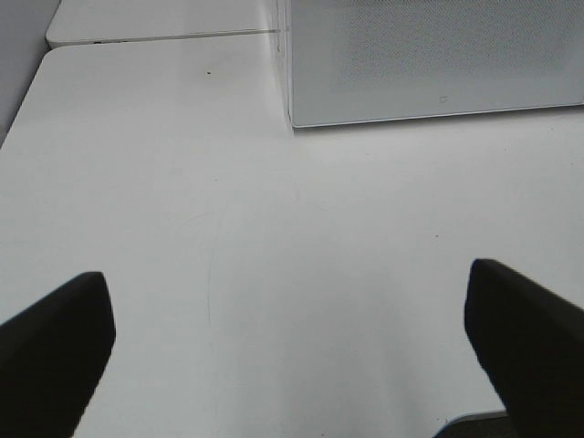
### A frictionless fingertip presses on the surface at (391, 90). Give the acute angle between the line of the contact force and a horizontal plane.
1 degree

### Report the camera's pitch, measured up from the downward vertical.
38 degrees

